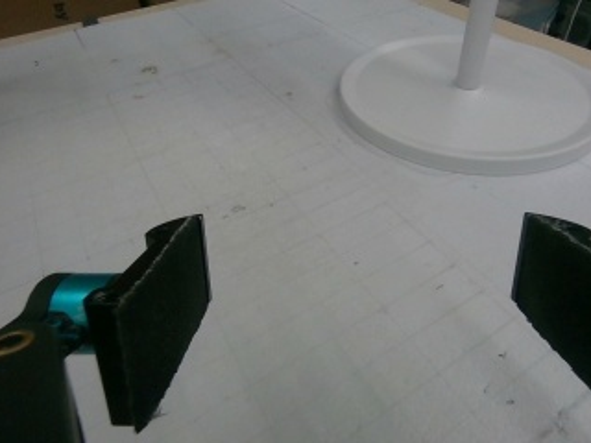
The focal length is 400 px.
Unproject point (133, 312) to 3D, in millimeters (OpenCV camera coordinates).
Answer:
(-27, 15, 69)

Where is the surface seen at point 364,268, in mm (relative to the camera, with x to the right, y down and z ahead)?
(37, 25, 210)

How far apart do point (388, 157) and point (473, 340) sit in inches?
5.52

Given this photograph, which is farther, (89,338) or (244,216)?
(244,216)

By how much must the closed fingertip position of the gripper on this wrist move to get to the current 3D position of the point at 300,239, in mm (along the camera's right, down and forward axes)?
(-12, 4, 118)

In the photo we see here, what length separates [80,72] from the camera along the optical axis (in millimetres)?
415

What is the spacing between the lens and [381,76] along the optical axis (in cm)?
33.8

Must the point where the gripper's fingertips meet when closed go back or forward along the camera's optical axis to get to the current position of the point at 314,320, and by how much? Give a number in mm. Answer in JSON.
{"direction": "forward", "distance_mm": 80}

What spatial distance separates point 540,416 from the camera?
15.1cm

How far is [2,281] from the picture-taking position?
227 millimetres

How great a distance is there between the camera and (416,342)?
0.584 feet

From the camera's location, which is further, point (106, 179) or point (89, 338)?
point (106, 179)

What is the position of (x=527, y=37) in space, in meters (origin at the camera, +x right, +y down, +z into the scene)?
(0.246, -0.195, 0.408)

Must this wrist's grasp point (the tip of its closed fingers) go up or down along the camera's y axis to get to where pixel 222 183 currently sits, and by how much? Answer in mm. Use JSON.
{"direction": "up", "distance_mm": 32}

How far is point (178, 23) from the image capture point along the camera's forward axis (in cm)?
49.7

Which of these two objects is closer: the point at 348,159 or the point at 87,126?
the point at 348,159

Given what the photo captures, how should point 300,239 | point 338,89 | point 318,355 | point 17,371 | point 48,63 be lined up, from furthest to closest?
1. point 48,63
2. point 338,89
3. point 300,239
4. point 318,355
5. point 17,371

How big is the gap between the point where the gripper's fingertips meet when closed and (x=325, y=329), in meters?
0.09

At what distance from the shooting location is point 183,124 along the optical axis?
32.8 cm

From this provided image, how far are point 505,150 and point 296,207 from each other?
0.14 meters

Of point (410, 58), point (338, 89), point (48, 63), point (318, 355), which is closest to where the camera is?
point (318, 355)

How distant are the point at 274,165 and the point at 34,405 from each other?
0.24m

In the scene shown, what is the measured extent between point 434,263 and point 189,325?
15.3 cm

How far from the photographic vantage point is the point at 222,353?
184 millimetres

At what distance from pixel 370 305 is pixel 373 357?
0.088 ft

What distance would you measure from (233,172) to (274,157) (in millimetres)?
31

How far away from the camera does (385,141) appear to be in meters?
0.28
